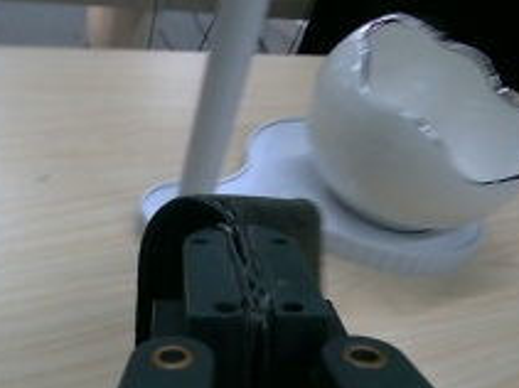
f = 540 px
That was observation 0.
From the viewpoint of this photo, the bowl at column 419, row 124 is twenty-eight centimetres away.
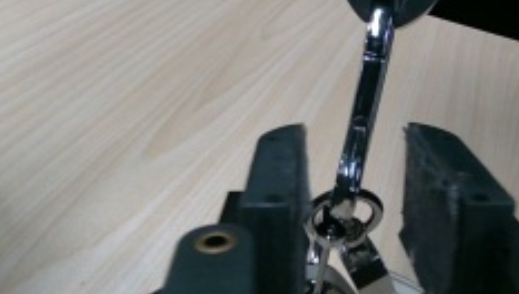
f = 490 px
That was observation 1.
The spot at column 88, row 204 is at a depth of twenty-two centimetres.
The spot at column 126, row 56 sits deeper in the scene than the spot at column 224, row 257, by twenty-four centimetres.
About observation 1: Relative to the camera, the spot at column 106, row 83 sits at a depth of twenty-nine centimetres.
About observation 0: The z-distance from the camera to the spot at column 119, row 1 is one hundred sixty-seven centimetres.
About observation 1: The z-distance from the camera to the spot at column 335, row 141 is twenty-six centimetres.
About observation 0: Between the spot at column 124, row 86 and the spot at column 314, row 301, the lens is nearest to the spot at column 314, row 301.
